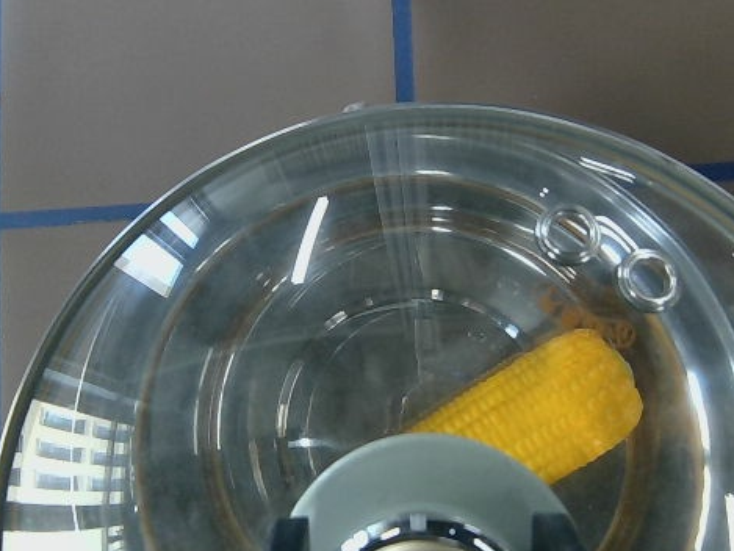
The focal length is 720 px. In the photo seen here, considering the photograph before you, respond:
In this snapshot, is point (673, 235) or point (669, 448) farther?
point (669, 448)

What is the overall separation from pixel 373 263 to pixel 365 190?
4.3 centimetres

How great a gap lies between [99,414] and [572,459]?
175 mm

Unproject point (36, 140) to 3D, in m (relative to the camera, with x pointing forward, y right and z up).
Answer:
(0.423, -0.192, 0.079)

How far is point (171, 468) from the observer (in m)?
0.249

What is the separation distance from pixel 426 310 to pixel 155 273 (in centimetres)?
11.6

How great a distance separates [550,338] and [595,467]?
0.178ft

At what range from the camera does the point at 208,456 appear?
0.263 metres

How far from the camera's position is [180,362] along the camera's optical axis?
0.250 meters

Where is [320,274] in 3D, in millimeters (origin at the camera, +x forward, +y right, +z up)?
(280, -18, 0)

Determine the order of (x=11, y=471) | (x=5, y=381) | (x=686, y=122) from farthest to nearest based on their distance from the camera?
(x=5, y=381) > (x=686, y=122) > (x=11, y=471)

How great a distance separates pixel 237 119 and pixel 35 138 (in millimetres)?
122

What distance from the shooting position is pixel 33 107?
425 millimetres

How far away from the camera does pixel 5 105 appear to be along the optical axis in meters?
0.428

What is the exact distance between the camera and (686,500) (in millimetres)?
251

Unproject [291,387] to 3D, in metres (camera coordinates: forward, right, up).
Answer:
(0.296, -0.031, -0.046)

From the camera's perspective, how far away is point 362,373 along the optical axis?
0.305m

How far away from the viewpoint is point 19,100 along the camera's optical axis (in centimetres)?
42.7

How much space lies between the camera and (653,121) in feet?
1.234

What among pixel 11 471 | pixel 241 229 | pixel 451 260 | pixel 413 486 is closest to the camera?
pixel 413 486

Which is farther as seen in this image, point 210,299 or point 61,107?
point 61,107

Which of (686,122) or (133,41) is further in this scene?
(133,41)

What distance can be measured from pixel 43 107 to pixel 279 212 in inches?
9.88
